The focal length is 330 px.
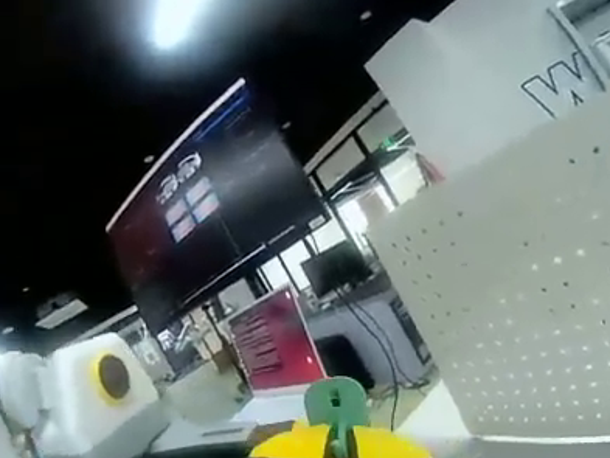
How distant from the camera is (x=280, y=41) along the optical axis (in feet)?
7.36

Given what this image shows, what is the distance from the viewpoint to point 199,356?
4522mm

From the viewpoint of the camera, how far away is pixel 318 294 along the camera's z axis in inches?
115.66

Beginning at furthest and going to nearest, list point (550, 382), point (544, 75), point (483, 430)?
1. point (544, 75)
2. point (483, 430)
3. point (550, 382)

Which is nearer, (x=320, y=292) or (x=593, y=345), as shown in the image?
(x=593, y=345)

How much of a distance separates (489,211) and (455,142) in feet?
8.54

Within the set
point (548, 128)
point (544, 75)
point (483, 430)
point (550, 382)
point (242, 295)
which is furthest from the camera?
point (242, 295)

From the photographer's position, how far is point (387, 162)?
4.01 meters

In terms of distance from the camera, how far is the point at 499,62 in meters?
2.06

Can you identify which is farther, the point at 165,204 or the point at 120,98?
the point at 120,98

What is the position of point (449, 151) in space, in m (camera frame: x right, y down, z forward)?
(1.217, -0.700, 2.591)

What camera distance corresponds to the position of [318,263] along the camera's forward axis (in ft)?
9.81

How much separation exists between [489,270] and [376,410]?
2223 mm

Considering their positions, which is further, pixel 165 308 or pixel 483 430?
pixel 165 308

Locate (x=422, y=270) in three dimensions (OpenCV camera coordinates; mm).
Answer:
(139, 48, 369)

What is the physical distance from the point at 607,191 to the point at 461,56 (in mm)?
2717

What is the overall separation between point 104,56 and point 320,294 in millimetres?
2589

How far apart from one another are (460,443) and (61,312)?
5953 mm

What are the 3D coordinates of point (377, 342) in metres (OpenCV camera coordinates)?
(0.570, 0.886, 2.431)

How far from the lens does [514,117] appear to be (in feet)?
6.95

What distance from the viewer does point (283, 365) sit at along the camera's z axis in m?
0.73

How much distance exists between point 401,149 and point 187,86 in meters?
2.57

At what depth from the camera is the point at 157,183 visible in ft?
2.41
